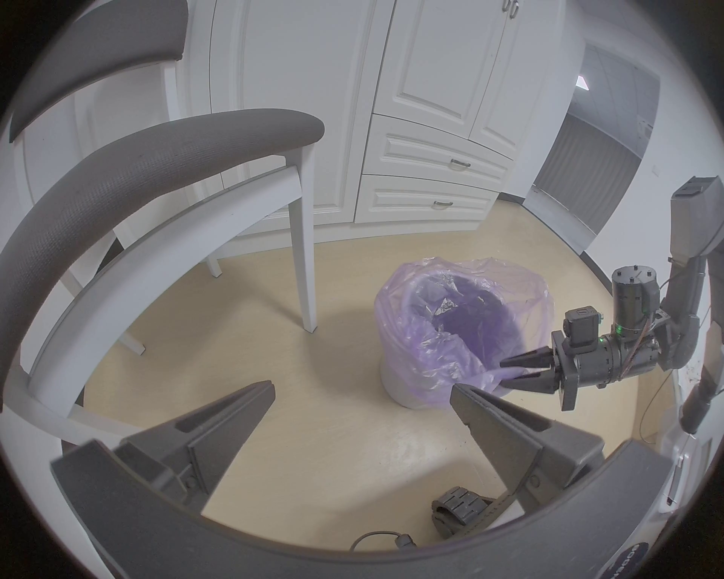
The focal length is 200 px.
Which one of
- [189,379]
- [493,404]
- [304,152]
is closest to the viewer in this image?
[493,404]

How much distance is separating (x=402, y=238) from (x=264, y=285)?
591 mm

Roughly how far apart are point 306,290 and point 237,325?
10.17 inches

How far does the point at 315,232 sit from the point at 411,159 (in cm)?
41.5

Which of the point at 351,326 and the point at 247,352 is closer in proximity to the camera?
the point at 247,352

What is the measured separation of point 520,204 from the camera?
1921mm

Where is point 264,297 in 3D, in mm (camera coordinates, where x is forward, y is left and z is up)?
(524, 277, -21)

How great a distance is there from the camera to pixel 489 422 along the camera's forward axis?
0.181 ft

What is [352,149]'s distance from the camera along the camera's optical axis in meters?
0.480

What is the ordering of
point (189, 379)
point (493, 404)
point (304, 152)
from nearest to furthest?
1. point (493, 404)
2. point (304, 152)
3. point (189, 379)

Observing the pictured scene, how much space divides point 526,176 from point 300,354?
267.7 cm

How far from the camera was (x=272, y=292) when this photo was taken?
541mm

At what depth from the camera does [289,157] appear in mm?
186

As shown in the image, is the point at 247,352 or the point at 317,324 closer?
the point at 247,352

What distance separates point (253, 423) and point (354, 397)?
36.9 cm

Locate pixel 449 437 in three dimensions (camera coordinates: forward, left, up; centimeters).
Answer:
(35.4, -19.9, -33.5)

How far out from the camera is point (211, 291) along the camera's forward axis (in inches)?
19.72

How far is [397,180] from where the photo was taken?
61.0 centimetres

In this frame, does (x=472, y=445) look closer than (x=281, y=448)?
No

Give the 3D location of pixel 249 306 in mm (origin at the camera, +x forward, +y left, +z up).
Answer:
(497, 310, -45)

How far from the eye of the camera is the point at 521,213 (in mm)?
1645

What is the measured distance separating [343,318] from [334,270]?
0.606 feet

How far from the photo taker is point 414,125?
46.9cm
